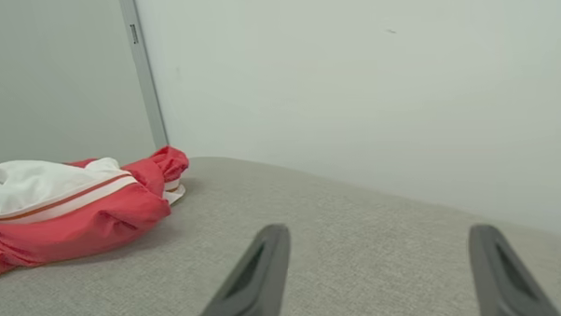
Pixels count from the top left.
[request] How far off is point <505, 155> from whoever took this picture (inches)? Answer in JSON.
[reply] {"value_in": 22.0}
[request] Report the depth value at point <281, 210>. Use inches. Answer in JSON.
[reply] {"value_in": 19.3}
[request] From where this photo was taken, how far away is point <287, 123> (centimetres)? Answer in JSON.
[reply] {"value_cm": 84.6}
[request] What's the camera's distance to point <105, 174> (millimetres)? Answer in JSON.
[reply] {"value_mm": 458}
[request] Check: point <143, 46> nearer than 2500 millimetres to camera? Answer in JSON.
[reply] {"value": true}
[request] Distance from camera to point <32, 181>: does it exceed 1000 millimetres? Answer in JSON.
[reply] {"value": false}
